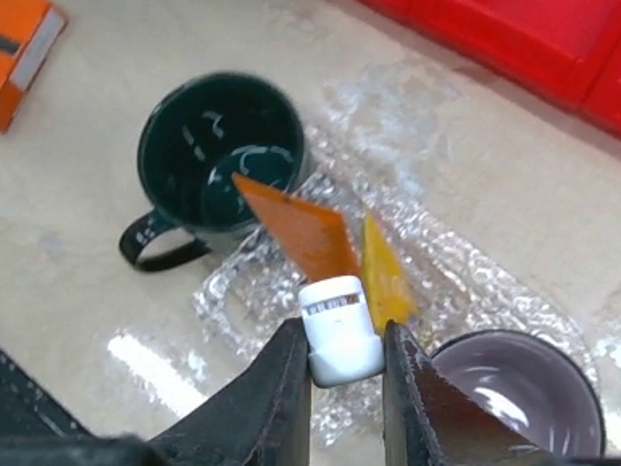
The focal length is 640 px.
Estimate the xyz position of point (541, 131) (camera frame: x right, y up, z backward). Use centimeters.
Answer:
(14.6, 6.4, -39.4)

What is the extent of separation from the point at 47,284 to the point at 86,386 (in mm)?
74

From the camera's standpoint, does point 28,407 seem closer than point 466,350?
No

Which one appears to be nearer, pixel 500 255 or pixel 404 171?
pixel 500 255

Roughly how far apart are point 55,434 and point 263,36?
0.293 metres

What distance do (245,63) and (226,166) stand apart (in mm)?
84

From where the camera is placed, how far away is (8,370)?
0.409m

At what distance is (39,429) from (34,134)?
20.3 centimetres

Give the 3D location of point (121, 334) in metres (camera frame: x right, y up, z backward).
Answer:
(-0.118, -0.064, -0.405)

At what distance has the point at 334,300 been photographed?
126 mm

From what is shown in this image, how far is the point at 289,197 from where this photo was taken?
9.63 inches

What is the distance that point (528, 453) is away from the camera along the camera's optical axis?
0.243 feet

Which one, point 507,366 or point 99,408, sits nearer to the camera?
point 507,366

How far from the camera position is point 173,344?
397mm

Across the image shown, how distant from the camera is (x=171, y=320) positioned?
1.318 ft

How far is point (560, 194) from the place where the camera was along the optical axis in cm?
38.0

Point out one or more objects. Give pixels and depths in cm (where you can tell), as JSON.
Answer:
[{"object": "orange tube", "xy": [302, 229], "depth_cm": 26.2}, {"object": "yellow-orange tube", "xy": [387, 279], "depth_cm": 25.1}, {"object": "purple cup", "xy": [513, 379], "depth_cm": 29.3}, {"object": "clear tray", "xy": [465, 279]}, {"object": "green mug", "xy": [218, 162], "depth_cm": 40.5}]

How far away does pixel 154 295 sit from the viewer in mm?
409
